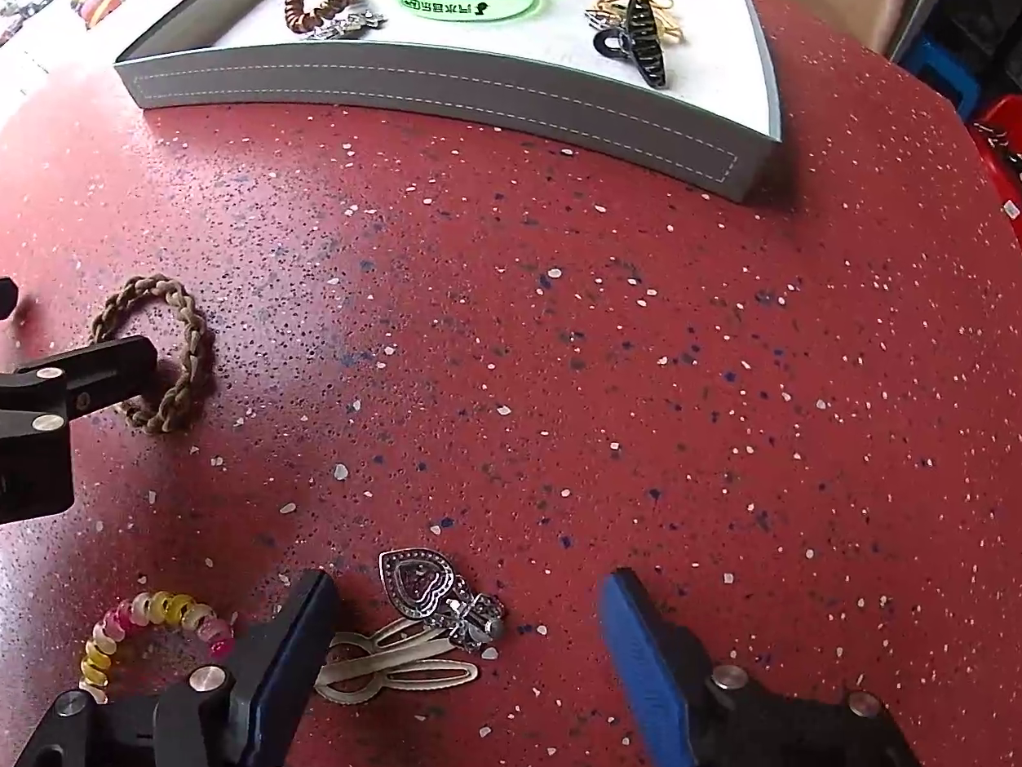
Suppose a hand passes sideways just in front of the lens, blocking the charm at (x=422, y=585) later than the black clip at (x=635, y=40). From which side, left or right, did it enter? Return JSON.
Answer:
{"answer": "right"}
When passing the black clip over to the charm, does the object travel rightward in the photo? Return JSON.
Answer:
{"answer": "no"}
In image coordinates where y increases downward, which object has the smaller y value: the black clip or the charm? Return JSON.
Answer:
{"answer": "the black clip"}
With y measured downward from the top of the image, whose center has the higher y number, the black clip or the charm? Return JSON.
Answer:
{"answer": "the charm"}
